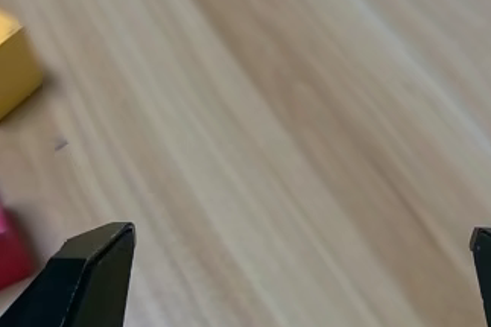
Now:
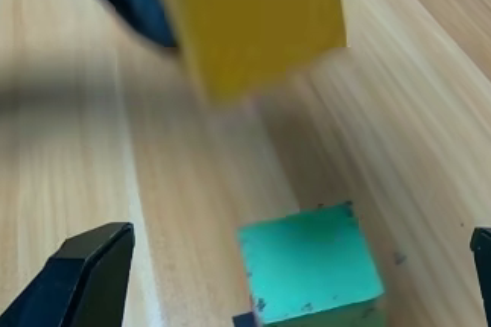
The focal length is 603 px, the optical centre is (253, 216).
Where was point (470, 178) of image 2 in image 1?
[136, 60]
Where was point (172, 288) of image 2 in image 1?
out of view
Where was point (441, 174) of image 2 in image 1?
[110, 57]
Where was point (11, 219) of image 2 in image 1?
out of view
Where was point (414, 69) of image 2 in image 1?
out of view
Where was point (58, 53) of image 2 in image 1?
out of view
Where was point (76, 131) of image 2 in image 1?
out of view
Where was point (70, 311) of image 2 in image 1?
on the gripper
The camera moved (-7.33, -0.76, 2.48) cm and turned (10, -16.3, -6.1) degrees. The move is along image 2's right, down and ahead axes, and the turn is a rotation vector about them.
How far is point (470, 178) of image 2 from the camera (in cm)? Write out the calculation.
Same point in image 1: (136, 60)
Lens distortion: small
Corrected for the turn = (136, 60) rotated by (-10, 16.3, 6.1) degrees = (321, 168)
Disparity in x = 321 - 470 = -149 px
Pixels from centre = 321 - 253 = 68 px
Depth = (focal length * move right - pixels from centre * move ahead) / disparity = (603 * (-7.33) - 68 * 2.48) / (-149) = (-4419.99 - 168.64) / (-149) = -4588.63 / (-149) = 30.8 cm
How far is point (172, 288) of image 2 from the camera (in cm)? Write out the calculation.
Same point in image 1: out of view, so can't triangulate
Estimated depth: about 28.7 cm
